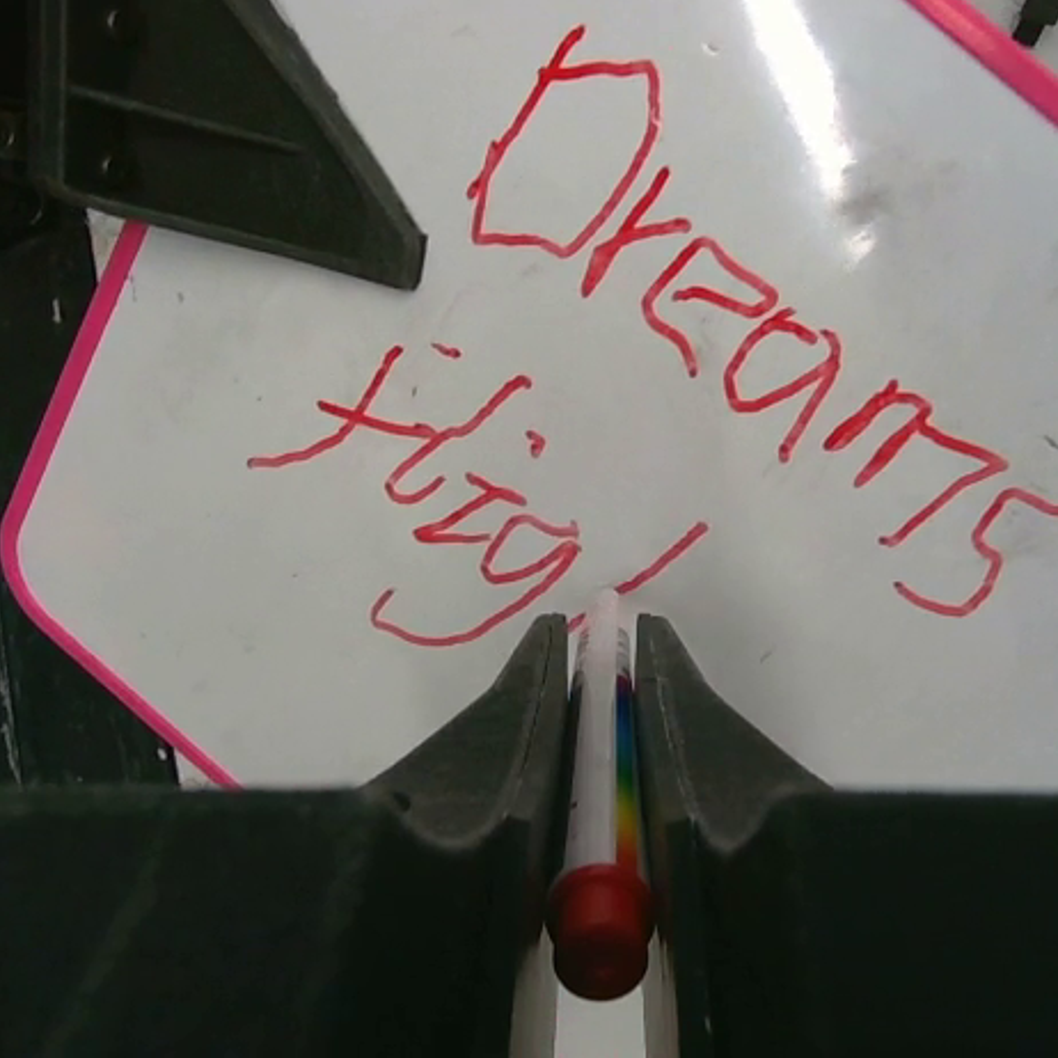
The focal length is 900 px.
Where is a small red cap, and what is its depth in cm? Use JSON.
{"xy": [601, 910], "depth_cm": 8.1}
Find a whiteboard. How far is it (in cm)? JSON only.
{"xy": [809, 335], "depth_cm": 18.1}
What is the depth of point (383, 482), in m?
0.22
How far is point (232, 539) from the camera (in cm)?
24.3
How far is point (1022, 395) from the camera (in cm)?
17.3
